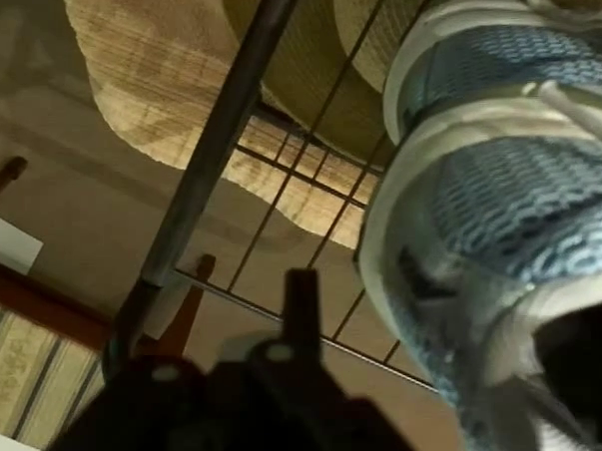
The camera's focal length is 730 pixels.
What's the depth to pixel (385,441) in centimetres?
9

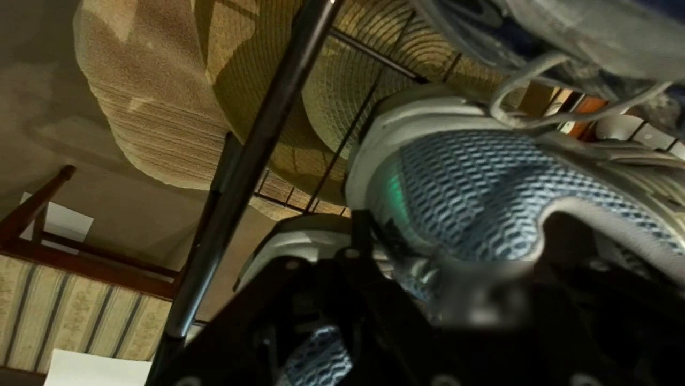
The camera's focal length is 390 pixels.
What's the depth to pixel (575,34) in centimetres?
10

